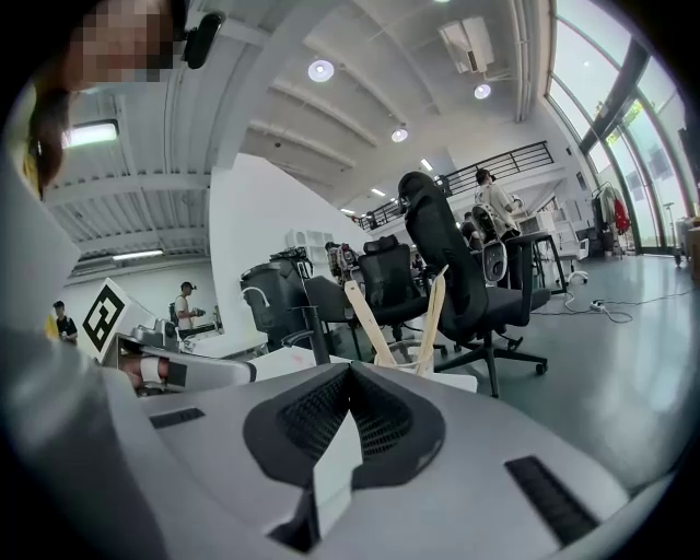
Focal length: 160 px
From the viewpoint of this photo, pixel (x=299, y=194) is 9.8 ft away.
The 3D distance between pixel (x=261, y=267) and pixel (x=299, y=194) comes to 7.7 ft.
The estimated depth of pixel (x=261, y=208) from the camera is 7.7 ft.
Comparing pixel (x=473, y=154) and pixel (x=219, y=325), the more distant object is pixel (x=473, y=154).
